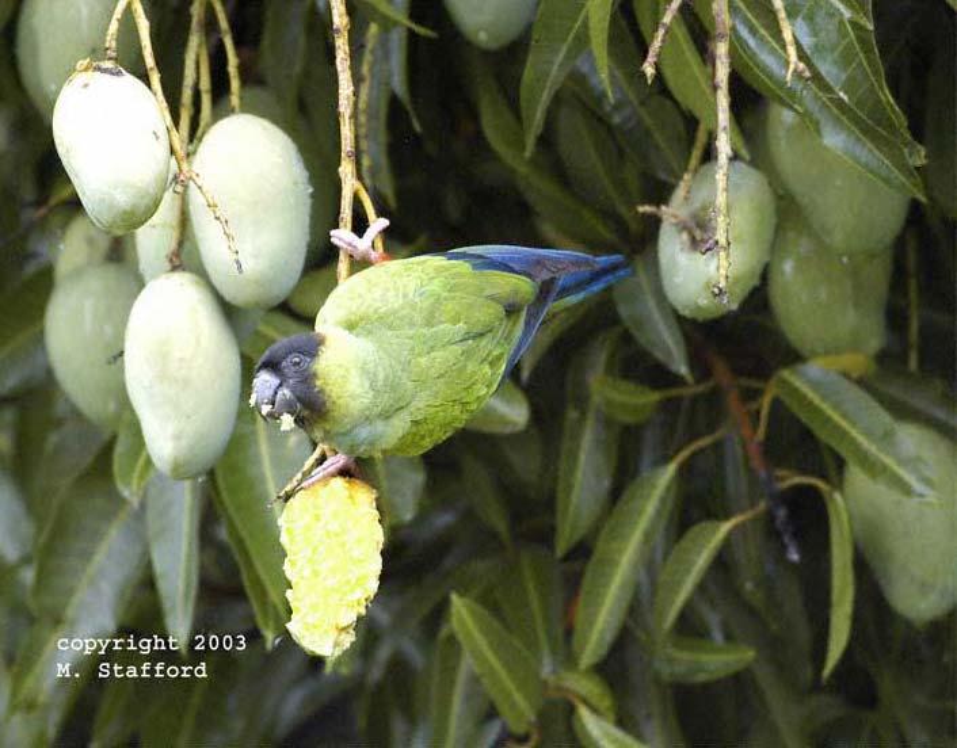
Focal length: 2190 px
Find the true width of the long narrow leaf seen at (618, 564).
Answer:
0.03 m.
